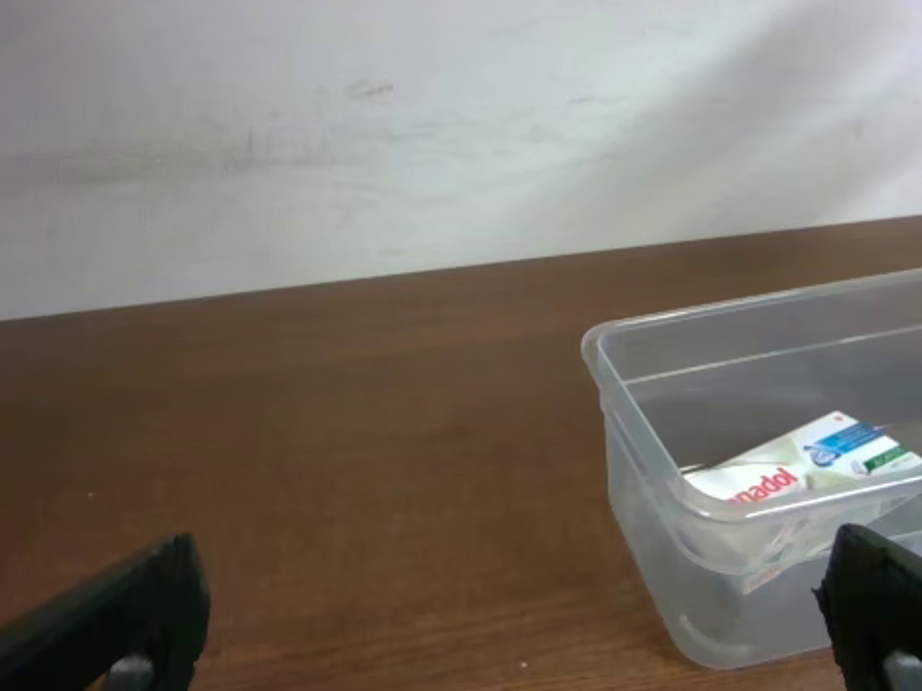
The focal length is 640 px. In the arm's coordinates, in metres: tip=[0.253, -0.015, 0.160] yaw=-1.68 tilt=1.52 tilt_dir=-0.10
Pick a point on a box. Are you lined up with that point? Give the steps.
Box: at (800, 470)
Spot straight below the gripper: below the image
Error right in the image ≈ 0.126 m
Error up in the image ≈ 0.172 m
Image right, in the arm's axes = (cos(yaw), sin(yaw)) = (cos(-1.68), sin(-1.68)) = (-0.109, -0.994)
Image up, in the arm's axes = (-sin(yaw), cos(yaw)) = (0.994, -0.109)
Move = error right × image right + error up × image up = 0.126 × (-0.109, -0.994) + 0.172 × (0.994, -0.109) = (0.157, -0.144) m
Goal = tip + move = (0.253, -0.015) + (0.157, -0.144) = (0.410, -0.159) m
Length of the move = √(0.157² + (-0.144)²) = 0.213 m
Lined up (within 0.02 m)? 0.213 ≥ 0.02, so no
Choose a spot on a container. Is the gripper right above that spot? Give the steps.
Container: at (648, 482)
Spot straight below the gripper: below the image
Error right in the image ≈ 0.039 m
Error up in the image ≈ 0.102 m
Image right, in the arm's axes = (cos(yaw), sin(yaw)) = (cos(-1.68), sin(-1.68)) = (-0.109, -0.994)
Image up, in the arm's axes = (-sin(yaw), cos(yaw)) = (0.994, -0.109)
Move = error right × image right + error up × image up = 0.039 × (-0.109, -0.994) + 0.102 × (0.994, -0.109) = (0.097, -0.050) m
Goal = tip + move = (0.253, -0.015) + (0.097, -0.050) = (0.350, -0.065) m
Length of the move = √(0.097² + (-0.050)²) = 0.109 m
Lined up (within 0.02 m)? 0.109 ≥ 0.02, so no
